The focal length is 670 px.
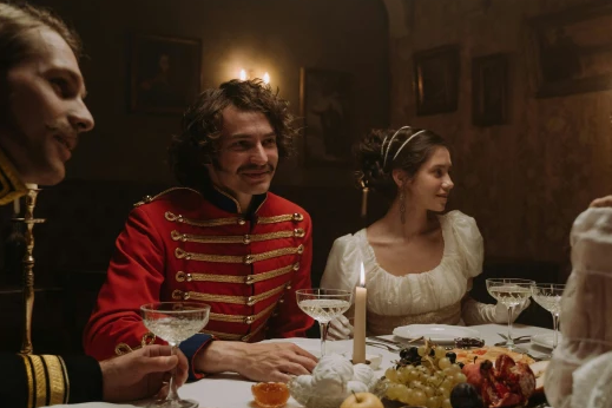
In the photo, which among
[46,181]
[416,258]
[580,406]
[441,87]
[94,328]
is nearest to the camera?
[580,406]

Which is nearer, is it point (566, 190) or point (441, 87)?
point (566, 190)

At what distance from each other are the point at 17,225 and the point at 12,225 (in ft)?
1.12

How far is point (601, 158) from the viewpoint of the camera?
4793 mm

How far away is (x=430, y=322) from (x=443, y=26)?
3957mm

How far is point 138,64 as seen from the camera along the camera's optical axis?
6021 mm

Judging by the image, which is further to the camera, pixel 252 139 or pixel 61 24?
pixel 252 139

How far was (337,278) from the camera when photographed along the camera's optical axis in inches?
123

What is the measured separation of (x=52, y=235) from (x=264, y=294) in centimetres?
344

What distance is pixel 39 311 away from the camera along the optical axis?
4.73 m

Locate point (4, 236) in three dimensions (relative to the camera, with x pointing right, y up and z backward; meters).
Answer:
(-2.39, -0.25, -5.37)

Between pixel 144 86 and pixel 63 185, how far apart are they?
1.14m

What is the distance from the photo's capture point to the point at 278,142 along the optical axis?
306 centimetres

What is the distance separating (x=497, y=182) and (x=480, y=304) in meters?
2.86

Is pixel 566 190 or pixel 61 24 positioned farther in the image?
pixel 566 190

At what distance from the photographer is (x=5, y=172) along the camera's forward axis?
3.96 feet

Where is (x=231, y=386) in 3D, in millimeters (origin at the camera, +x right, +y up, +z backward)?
(-193, -475, -1765)

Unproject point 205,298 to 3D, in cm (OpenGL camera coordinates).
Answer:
(-40, -38, -269)

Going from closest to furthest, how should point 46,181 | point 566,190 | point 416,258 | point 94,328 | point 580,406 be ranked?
point 580,406 → point 46,181 → point 94,328 → point 416,258 → point 566,190

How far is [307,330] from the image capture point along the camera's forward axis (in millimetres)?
2782

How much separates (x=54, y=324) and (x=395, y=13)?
4.40 m

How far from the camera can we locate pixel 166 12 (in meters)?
6.18

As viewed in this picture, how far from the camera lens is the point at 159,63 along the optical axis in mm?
6112
